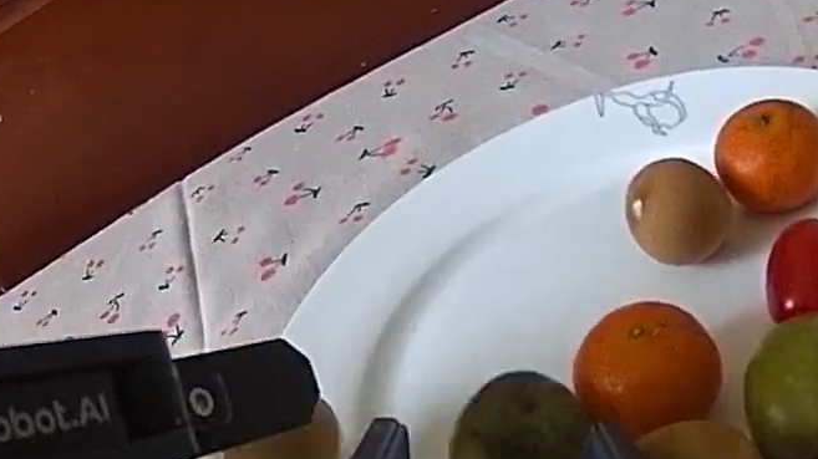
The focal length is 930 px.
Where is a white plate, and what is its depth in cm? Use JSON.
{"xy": [489, 266], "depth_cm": 27.0}
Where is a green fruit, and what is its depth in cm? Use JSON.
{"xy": [808, 384], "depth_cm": 16.3}
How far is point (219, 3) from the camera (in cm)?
40.9
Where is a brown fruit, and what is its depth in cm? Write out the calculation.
Position in the image: (676, 204)
Edge pixels: (637, 172), (716, 250)
Span in pixels = sqrt((716 - 637)**2 + (250 - 172)**2) = 111 px
True span ~ 2.8 cm
Depth = focal length * true span / span in pixels = 930 * 2.8 / 111 = 23.5 cm
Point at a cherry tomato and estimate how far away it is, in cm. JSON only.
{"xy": [808, 278], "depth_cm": 19.5}
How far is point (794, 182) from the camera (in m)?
0.225
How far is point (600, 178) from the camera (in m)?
0.281
